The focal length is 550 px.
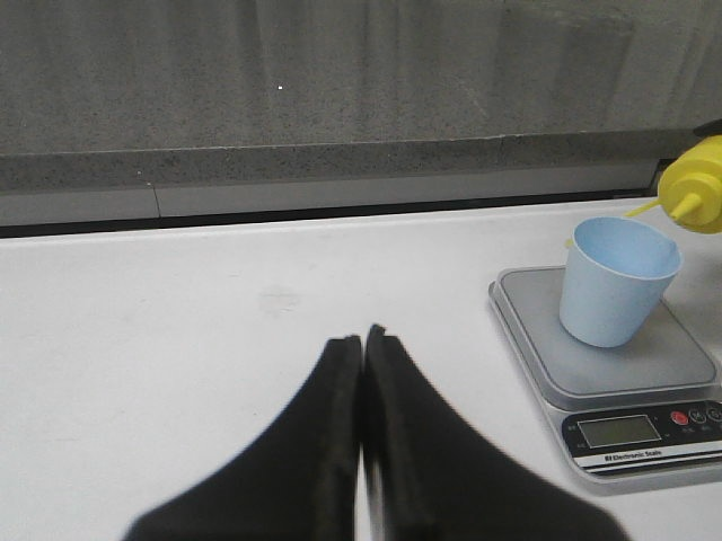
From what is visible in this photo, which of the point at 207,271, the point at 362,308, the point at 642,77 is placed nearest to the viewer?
the point at 362,308

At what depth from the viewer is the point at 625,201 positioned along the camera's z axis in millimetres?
689

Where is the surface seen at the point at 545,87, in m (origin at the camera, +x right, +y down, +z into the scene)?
(0.239, -0.206, 0.724)

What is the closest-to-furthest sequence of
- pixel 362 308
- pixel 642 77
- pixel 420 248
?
1. pixel 362 308
2. pixel 420 248
3. pixel 642 77

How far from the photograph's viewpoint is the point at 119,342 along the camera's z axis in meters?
0.473

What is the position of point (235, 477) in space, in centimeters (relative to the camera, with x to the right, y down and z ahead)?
(-1.5, 2.8, 6.6)

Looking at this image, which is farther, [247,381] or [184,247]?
[184,247]

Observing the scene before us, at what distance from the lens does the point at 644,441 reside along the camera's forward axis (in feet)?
1.279

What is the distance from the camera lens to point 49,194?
56.9cm

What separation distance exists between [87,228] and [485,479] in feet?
2.036

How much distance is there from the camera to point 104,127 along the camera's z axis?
0.579 metres

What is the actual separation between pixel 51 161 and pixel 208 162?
0.145 metres

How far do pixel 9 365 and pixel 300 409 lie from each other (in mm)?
458

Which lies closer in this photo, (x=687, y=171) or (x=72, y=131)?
(x=687, y=171)

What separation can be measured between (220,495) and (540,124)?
63.0cm

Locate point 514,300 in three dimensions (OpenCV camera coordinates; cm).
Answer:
(13.3, 4.8, 48.0)

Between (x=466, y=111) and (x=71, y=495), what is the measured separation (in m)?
0.532

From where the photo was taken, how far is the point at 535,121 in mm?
635

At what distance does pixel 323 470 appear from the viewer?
0.068 metres

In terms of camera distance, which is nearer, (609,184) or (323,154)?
(323,154)

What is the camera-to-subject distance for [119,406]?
16.56 inches

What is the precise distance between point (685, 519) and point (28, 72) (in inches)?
31.95

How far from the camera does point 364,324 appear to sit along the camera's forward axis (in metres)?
0.501
